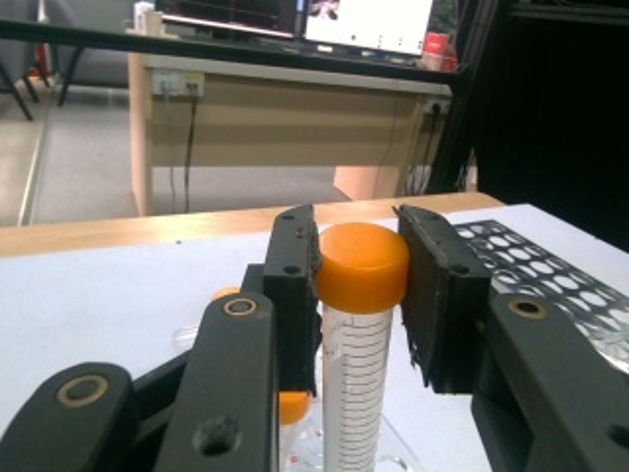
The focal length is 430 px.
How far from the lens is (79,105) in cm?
350.9

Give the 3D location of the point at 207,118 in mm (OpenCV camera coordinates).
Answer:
(-391, -427, 1554)

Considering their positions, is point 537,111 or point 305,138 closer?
point 537,111

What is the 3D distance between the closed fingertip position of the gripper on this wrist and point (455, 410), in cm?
25.0

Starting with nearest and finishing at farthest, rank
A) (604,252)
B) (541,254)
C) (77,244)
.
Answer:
(541,254)
(77,244)
(604,252)

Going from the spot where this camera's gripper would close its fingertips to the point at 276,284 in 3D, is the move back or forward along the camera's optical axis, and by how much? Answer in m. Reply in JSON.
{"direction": "back", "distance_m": 0.033}

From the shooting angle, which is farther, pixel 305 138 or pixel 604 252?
pixel 305 138

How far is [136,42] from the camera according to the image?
1.088 meters

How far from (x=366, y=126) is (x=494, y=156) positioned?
1.744 feet

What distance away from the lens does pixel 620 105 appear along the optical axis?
44.60 inches

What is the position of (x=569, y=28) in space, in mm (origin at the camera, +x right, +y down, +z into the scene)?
(745, -607, 1243)

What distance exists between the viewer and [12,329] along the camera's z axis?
30.9 cm

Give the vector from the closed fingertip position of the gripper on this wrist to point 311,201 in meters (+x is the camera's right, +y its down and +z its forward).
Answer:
(-0.025, -0.186, 2.178)

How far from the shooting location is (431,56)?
6.714ft

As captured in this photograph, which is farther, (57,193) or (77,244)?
(57,193)

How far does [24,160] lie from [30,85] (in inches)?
59.35

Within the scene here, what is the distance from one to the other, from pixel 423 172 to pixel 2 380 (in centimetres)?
188.5

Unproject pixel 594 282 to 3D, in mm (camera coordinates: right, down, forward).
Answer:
(235, 39, 357)

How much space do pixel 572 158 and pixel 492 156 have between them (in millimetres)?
322

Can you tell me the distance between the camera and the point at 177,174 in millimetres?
1647

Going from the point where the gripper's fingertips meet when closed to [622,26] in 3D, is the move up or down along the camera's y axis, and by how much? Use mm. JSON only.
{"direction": "up", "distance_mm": 550}

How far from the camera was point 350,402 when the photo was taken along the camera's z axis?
0.383 feet

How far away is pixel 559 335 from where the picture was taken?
0.216ft

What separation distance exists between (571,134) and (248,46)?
3.282 ft

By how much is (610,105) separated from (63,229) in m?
1.325

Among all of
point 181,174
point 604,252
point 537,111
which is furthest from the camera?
point 181,174

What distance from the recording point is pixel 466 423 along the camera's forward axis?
11.71 inches
